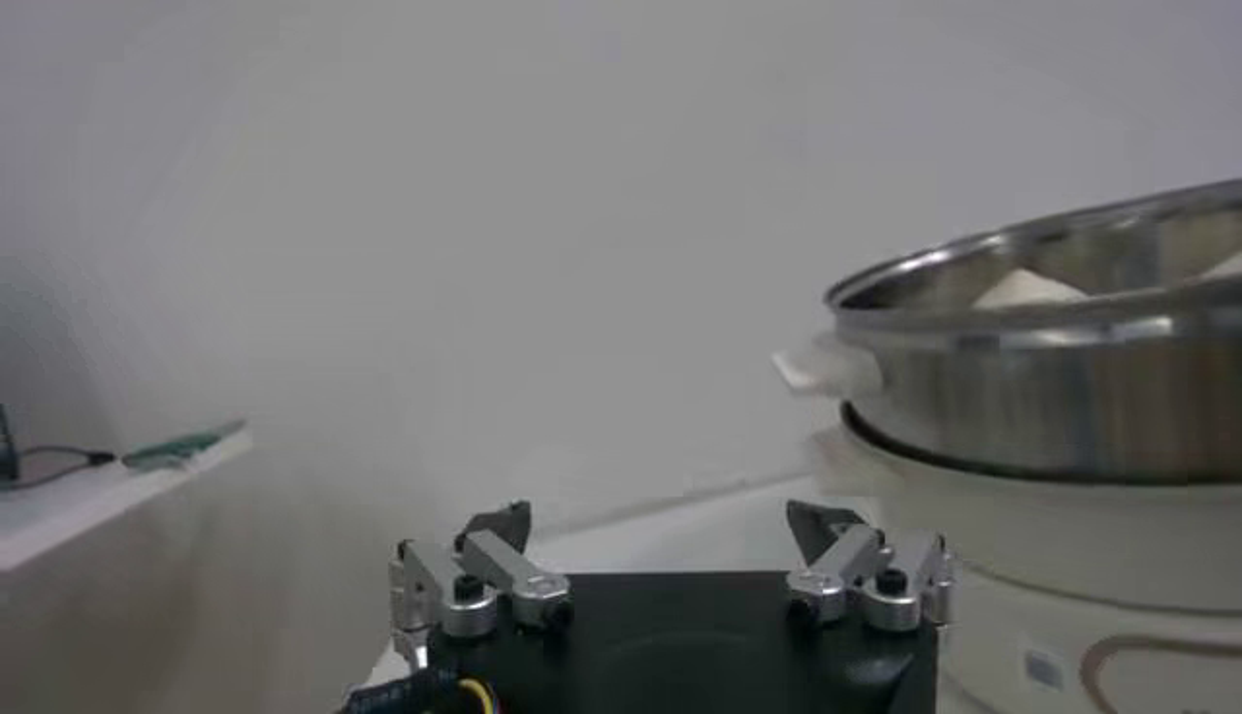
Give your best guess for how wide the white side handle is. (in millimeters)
A gripper closing on the white side handle needs an opening of about 43 mm.
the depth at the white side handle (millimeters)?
The camera's distance to the white side handle comes out to 326 mm.
